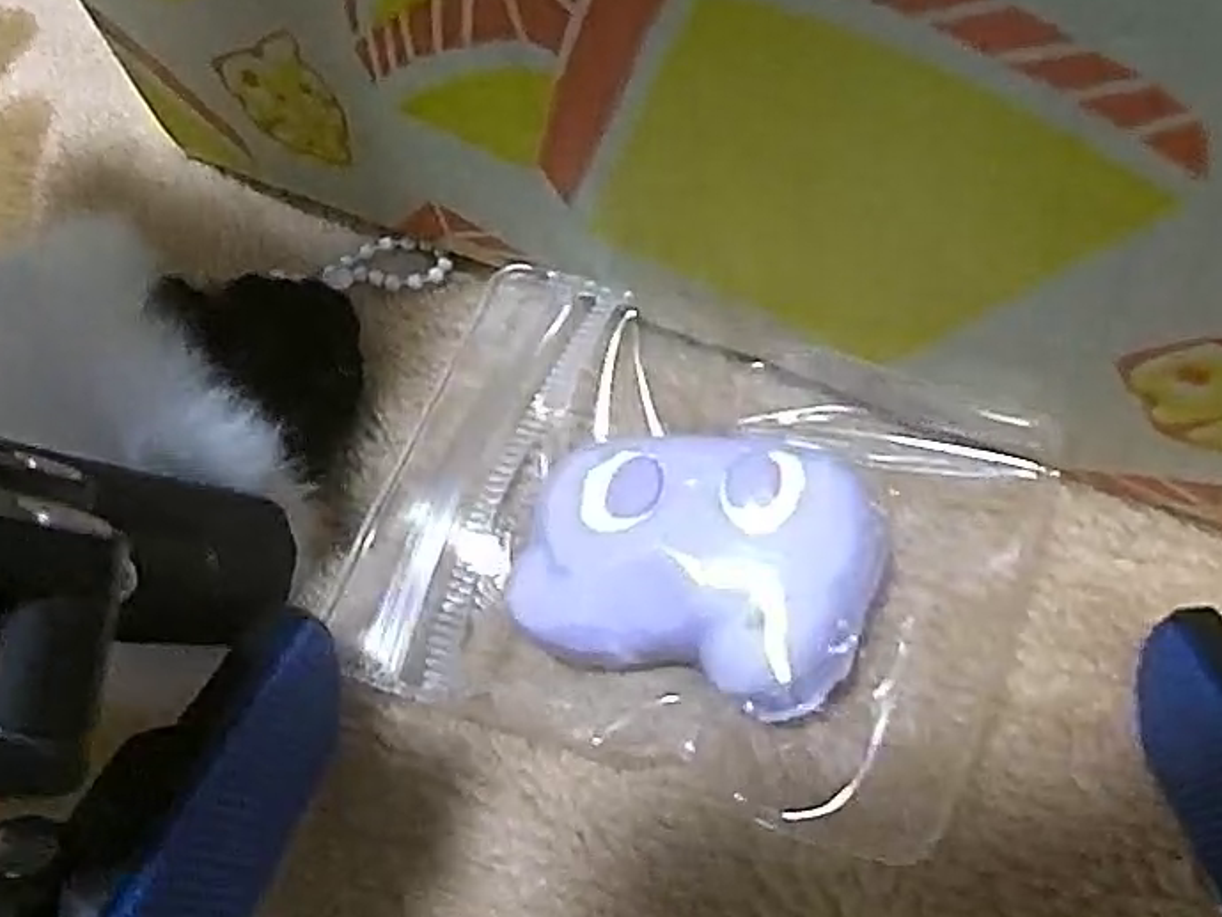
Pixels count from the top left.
(1) Looking at the picture, what's the actual width of the small purple soft toy near (694,564)?
Solution: Approx. 2.7 cm
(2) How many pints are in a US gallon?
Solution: Eight pints.
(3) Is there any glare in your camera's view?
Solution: Yes, bright light reflects off the clear plastic bag and the shiny item inside it.
(4) Estimate how far from the lens the small purple soft toy near (694,564) is.
Solution: Approx. 11.4 cm
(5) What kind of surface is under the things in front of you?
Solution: They are on a soft, fuzzy, tan-coloured fabric like a fleece blanket.
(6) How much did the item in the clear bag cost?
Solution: Can't tell from the photo.
(7) If you measured the small purple soft toy near (694,564) with a tape, what would you get along its longest side?
Solution: Approx. 4.0 cm
